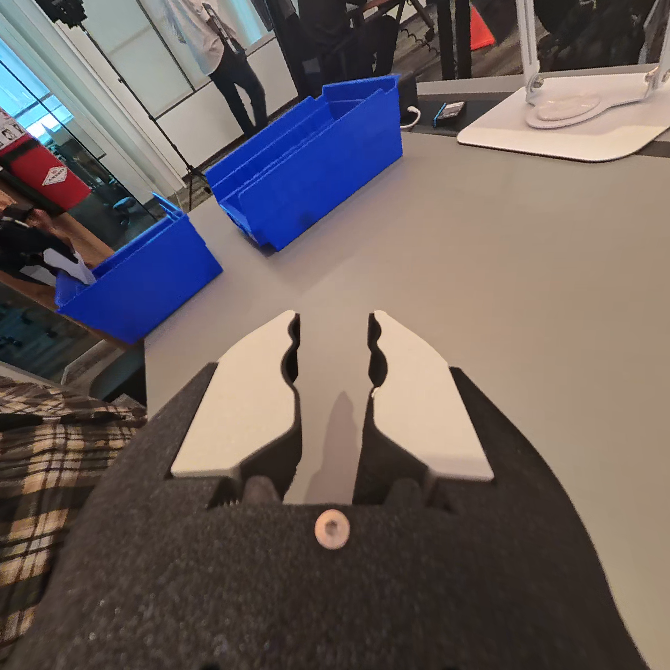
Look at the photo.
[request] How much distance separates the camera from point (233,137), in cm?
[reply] That's 439.0 cm.
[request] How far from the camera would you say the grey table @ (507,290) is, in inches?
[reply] Depth: 9.7 in.
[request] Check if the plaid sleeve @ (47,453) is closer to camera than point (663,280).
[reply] no
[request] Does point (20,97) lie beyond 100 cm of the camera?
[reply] yes
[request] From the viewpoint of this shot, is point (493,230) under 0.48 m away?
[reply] yes
